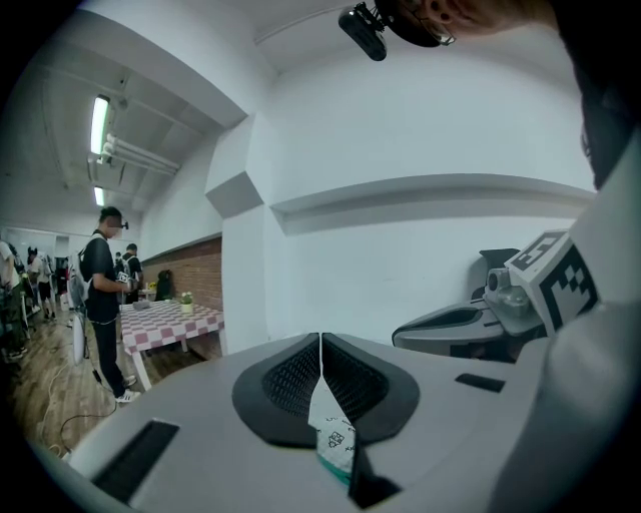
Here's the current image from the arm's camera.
measured depth of the point at [437, 203] (millimetres)	627
the point at [254, 168] depth value (millimetres)	726
range offset the point at [277, 228] behind the point at [436, 215] (millimetres)	257
real distance the point at [436, 215] to the point at [196, 179] (millimetres)	2271
the point at [196, 179] camera depth (millimetres)	1370
the point at [323, 134] z distance from camera (millimetres)	716
